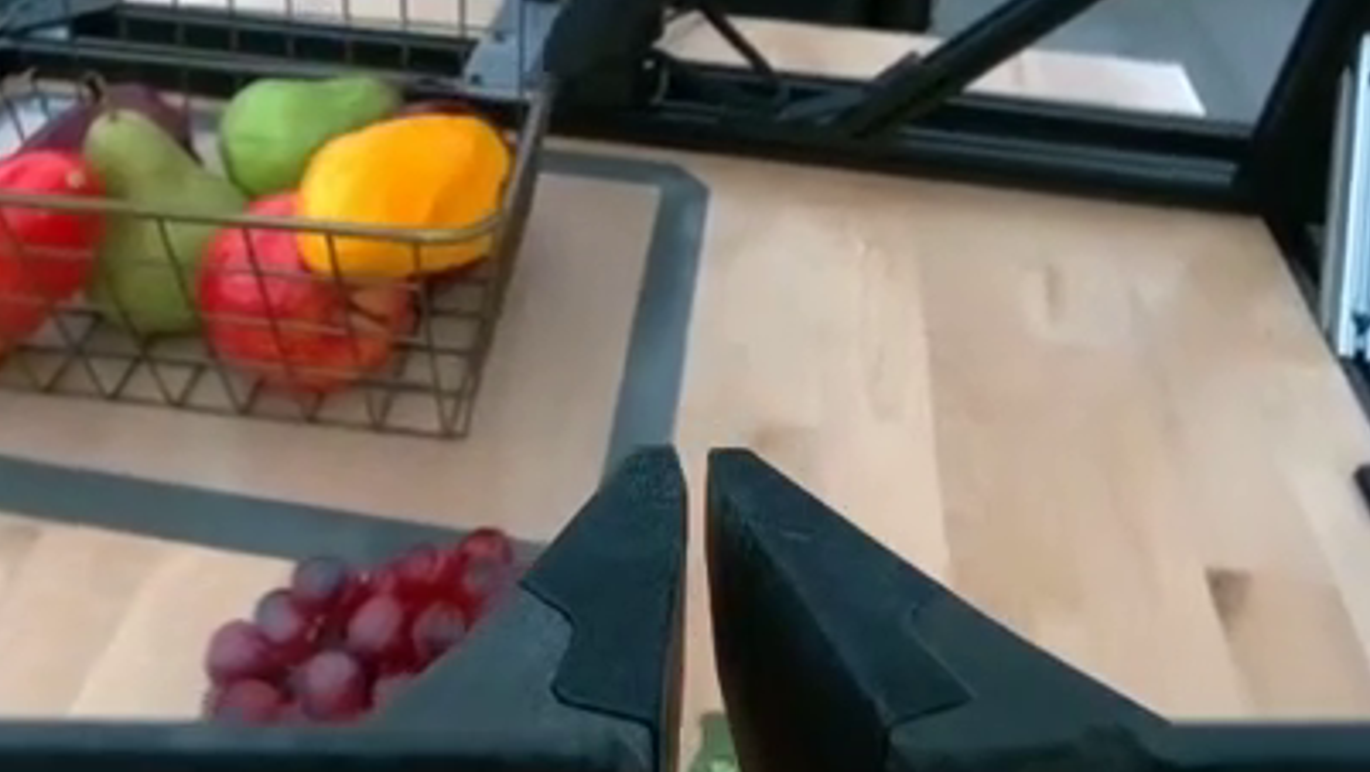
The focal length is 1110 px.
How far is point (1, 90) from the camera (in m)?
0.641
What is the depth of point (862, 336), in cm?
49.9
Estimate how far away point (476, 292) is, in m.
0.507
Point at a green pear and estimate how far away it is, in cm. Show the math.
Pixel: (141, 292)
Opposite edges: (107, 317), (175, 142)
Size in the image = √((175 − 107)² + (317 − 142)²) = 188 px
True size ≈ 7.7 cm
Depth = focal length × true size / size in the image = 1110 × 7.7 / 188 = 45.5 cm
